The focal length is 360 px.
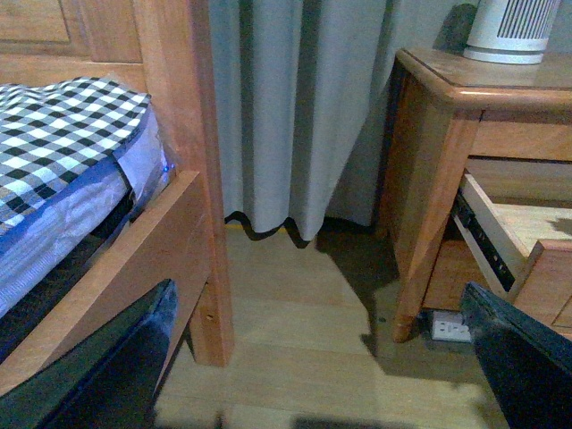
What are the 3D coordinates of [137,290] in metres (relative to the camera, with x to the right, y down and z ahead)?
(-0.121, 0.057, 0.290)

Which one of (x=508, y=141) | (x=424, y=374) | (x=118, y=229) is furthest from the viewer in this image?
(x=424, y=374)

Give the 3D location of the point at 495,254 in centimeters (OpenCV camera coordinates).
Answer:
(22.4, 3.7, 37.8)

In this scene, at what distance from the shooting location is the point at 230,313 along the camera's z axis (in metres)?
0.632

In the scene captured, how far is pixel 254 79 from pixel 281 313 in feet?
1.650

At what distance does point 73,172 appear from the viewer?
0.257 m

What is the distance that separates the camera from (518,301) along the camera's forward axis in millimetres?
339

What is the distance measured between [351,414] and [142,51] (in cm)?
60.2

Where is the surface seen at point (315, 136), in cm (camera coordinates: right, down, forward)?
(6.8, -18.8, 80.5)

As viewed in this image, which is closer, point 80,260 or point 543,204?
point 80,260

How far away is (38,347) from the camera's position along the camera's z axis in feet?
0.671

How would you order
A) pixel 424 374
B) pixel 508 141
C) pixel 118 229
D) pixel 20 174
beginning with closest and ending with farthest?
pixel 20 174 < pixel 118 229 < pixel 508 141 < pixel 424 374

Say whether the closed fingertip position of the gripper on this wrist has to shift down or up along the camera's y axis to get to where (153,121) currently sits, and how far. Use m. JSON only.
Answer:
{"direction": "up", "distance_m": 0.125}

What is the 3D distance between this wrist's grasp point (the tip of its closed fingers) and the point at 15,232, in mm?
217

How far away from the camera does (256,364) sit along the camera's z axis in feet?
2.188

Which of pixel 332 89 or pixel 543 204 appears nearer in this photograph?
pixel 543 204

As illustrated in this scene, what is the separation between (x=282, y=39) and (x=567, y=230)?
22.61 inches

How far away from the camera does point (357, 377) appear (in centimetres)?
64.7

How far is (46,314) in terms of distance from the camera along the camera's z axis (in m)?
0.238

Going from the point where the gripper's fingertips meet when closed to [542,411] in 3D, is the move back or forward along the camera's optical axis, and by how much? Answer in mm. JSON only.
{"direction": "back", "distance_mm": 28}

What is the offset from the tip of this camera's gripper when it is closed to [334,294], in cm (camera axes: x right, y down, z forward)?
(10.4, 15.1, 72.2)

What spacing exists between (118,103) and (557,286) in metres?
0.452

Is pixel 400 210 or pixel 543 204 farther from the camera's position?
pixel 400 210

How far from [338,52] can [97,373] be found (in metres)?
0.750

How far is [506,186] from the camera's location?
0.497m

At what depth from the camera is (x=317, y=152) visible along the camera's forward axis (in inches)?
32.42

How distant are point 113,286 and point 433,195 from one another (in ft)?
1.412
